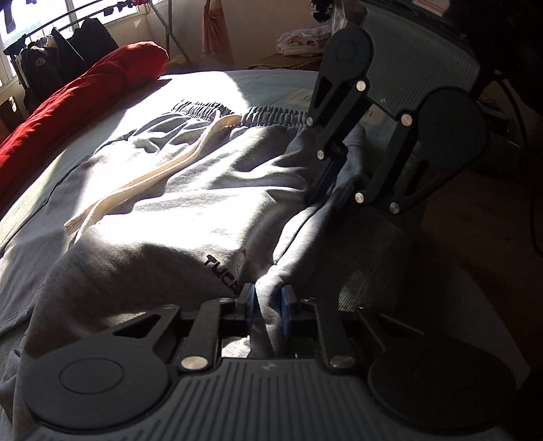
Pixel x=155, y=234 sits 14.6 centimetres from the camera.
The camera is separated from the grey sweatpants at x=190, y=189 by 21.8 centimetres.
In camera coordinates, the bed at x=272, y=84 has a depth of 43.9 centimetres.
